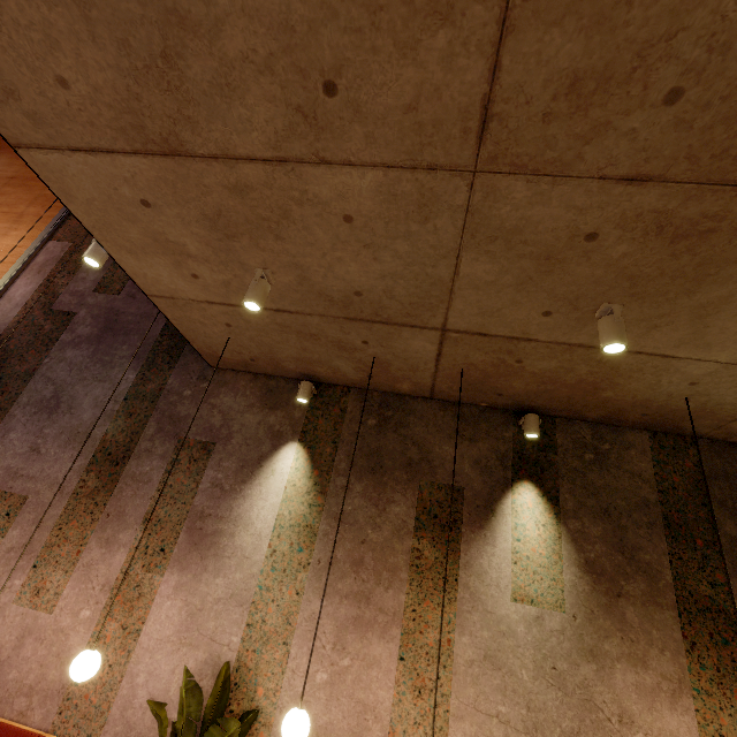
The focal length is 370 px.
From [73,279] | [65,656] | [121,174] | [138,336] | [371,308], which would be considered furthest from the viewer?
[73,279]

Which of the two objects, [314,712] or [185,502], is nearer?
[314,712]

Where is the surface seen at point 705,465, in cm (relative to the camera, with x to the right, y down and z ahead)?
(369, 107, 404)

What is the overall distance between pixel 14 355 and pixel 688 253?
307 inches

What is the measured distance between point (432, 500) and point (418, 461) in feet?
1.48

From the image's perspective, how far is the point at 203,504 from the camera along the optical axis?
419cm

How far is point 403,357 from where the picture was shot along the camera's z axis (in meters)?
3.86

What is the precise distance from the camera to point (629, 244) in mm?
2207

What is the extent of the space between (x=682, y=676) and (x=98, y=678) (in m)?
5.30

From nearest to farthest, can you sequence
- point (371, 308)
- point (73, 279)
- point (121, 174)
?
point (121, 174), point (371, 308), point (73, 279)

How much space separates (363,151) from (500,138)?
0.71m

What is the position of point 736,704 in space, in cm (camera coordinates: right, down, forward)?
(310, 283, 311)

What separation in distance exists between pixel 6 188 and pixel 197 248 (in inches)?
312

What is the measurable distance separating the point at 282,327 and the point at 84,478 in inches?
123

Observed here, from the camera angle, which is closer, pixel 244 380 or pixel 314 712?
pixel 314 712

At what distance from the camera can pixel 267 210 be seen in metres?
2.50

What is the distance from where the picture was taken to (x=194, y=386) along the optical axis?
4945 millimetres

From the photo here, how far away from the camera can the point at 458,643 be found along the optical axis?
135 inches

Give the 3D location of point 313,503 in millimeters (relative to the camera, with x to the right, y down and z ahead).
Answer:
(-611, 1512, 4117)

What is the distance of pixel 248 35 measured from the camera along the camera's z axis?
1.65m

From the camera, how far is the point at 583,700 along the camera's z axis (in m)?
3.18

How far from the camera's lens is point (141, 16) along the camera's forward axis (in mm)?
1668
